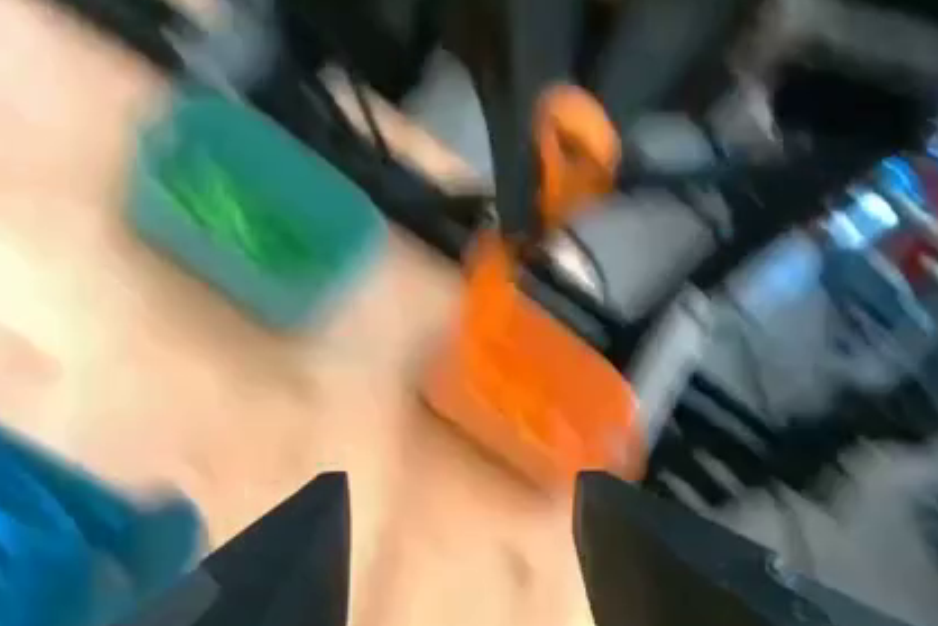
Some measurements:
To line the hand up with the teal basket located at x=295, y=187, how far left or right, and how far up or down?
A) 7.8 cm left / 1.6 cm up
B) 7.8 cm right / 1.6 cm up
A)
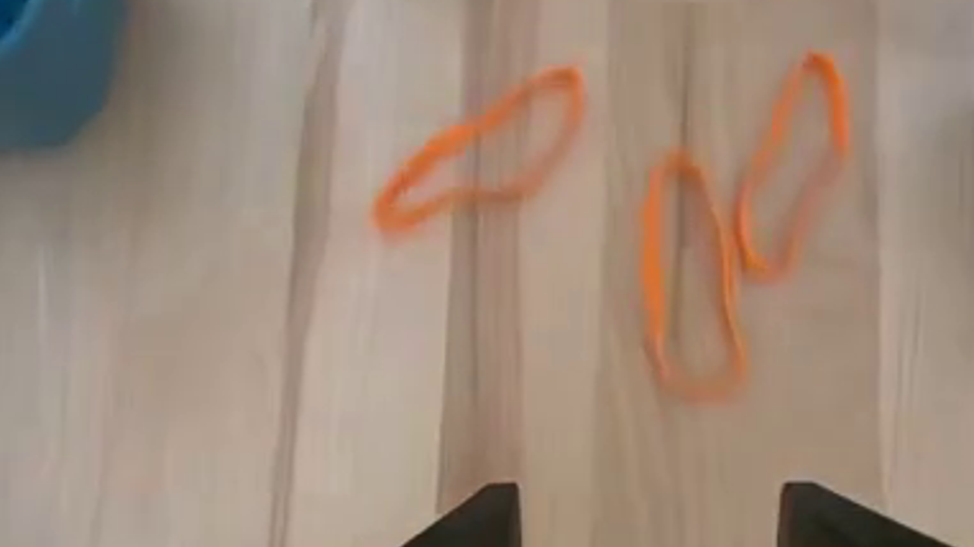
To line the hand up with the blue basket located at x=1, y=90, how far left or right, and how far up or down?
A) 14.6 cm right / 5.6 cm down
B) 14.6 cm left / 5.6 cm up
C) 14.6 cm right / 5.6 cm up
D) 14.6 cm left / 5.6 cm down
B)
